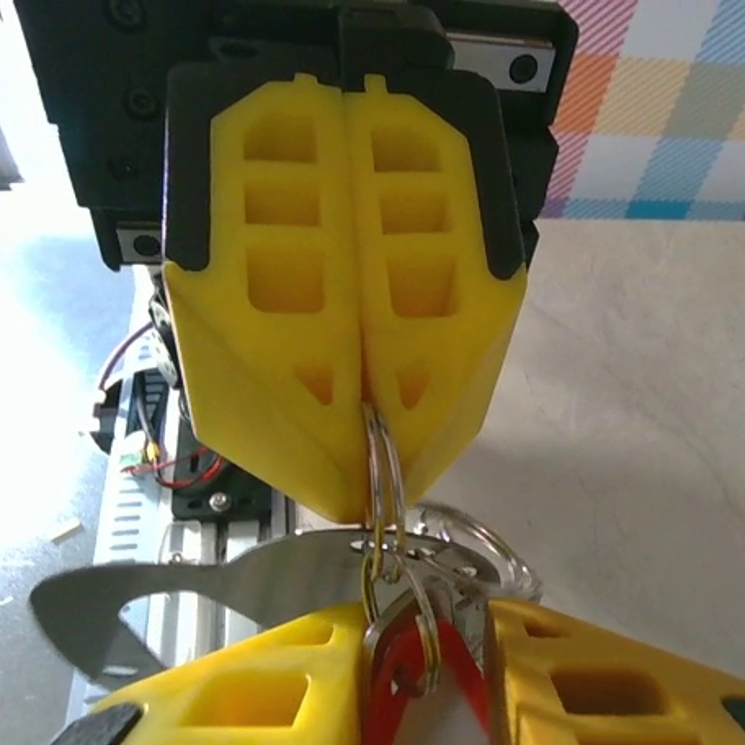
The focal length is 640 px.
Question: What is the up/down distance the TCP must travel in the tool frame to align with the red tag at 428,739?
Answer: 0.015 metres down

